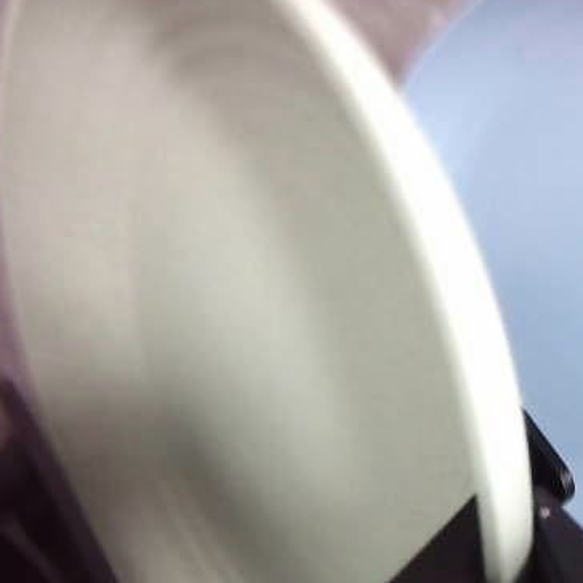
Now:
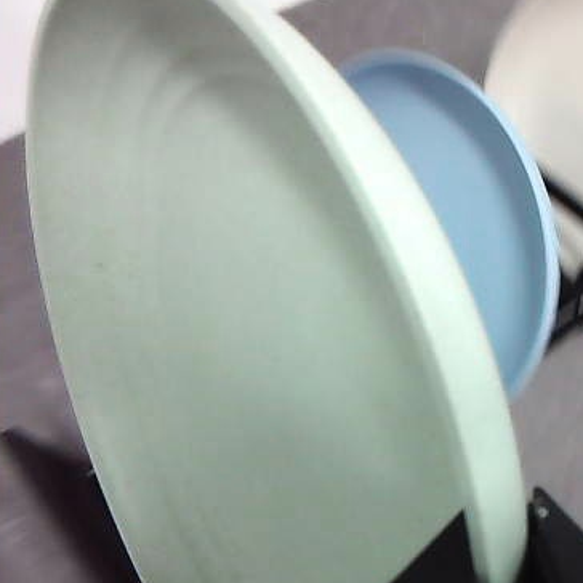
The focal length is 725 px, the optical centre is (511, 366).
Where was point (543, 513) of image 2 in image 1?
on the gripper
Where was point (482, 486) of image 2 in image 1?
moved
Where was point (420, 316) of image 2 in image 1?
moved
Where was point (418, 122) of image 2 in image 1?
out of view
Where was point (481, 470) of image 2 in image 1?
moved
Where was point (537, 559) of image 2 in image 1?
on the gripper
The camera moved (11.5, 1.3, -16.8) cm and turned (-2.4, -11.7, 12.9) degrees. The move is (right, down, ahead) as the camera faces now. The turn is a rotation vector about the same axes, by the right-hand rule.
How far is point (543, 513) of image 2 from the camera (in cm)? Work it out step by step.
Same point in image 1: it moves with the camera, so can't triangulate
Depth by eye ~ 11.8 cm
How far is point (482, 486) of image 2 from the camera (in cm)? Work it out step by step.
Same point in image 1: it moved, so can't triangulate
Depth by eye ~ 9.5 cm
